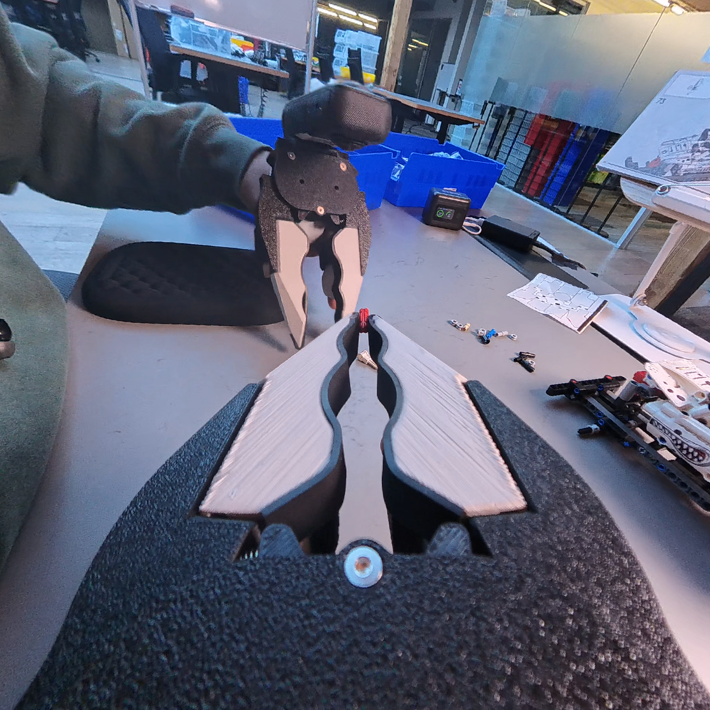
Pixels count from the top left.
**Question:** Which is the far one, pixel 442,277 or pixel 118,135?
**Answer:** pixel 442,277

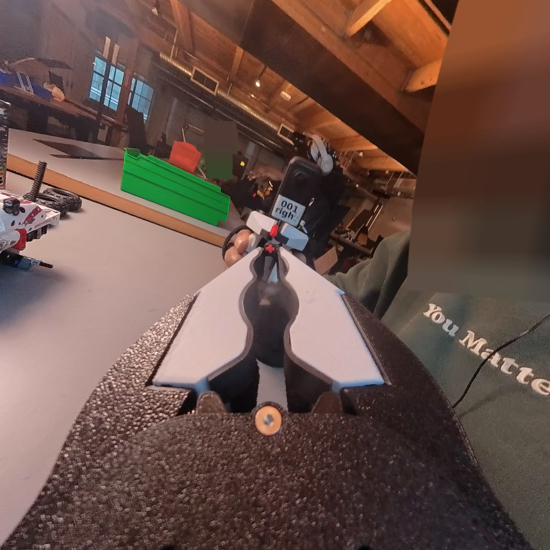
**Question:** Which is the far one, pixel 181,199 or pixel 62,20?
**Answer:** pixel 62,20

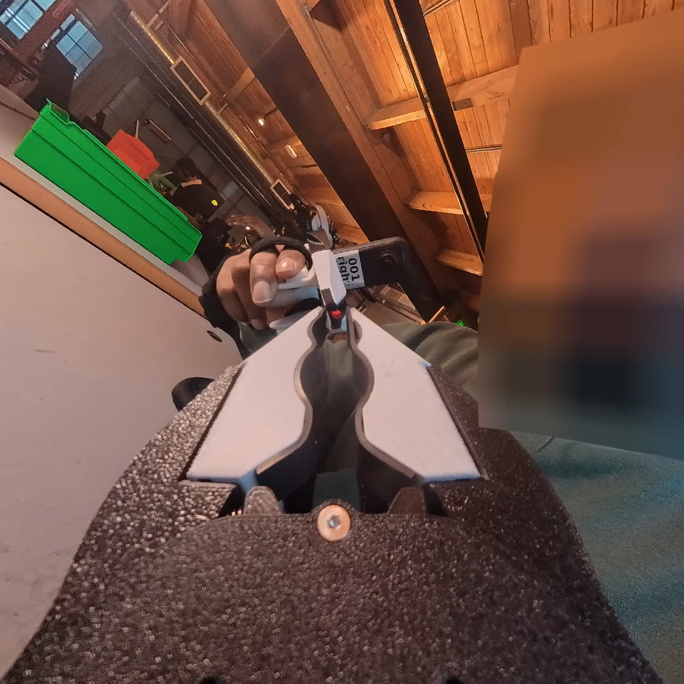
**Question:** Which is the far one, pixel 364,181 or pixel 330,56?
**Answer:** pixel 364,181

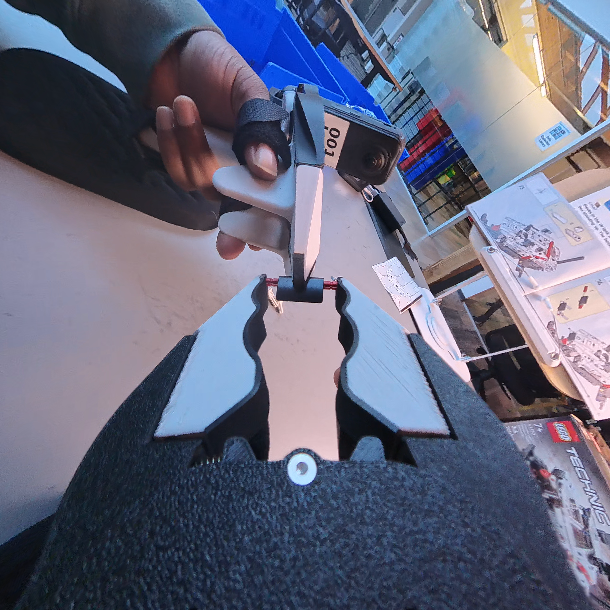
**Question:** Which is the far one, pixel 151,136 or pixel 562,132?
**Answer:** pixel 562,132

